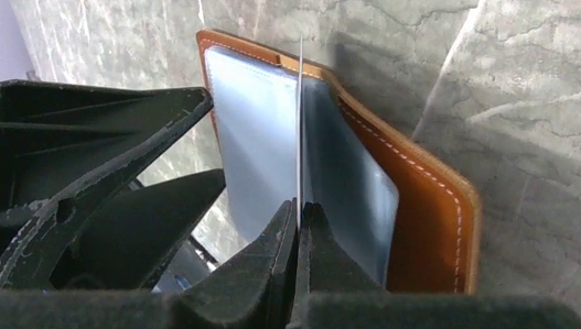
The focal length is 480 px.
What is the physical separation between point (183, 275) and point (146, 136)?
0.226 metres

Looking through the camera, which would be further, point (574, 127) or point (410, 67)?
point (410, 67)

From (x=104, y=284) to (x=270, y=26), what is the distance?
13.4 centimetres

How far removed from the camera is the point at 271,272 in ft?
0.293

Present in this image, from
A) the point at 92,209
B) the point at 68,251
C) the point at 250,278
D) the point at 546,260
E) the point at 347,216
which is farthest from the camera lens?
the point at 68,251

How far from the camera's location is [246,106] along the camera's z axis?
18.6 centimetres

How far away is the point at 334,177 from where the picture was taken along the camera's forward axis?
0.148m

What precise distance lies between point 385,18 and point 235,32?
84mm

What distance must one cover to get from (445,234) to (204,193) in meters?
0.152

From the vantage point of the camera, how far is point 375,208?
5.15 inches

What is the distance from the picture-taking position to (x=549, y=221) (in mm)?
111

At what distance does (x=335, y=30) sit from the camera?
0.482ft

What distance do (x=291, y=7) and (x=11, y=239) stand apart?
0.117 meters

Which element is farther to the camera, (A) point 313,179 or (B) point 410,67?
(A) point 313,179

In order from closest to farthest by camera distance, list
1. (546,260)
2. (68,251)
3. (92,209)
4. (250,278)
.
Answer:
1. (250,278)
2. (546,260)
3. (92,209)
4. (68,251)

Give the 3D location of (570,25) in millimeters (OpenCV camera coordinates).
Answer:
(56, -28, 91)

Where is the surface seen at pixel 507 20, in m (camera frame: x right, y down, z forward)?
(0.048, -0.032, 0.101)

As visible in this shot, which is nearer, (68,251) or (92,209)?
(92,209)

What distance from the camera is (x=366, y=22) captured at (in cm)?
13.5

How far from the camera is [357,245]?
5.67 inches

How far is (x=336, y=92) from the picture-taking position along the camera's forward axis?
0.484 feet

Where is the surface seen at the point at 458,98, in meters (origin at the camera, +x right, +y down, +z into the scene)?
(0.043, -0.017, 0.119)
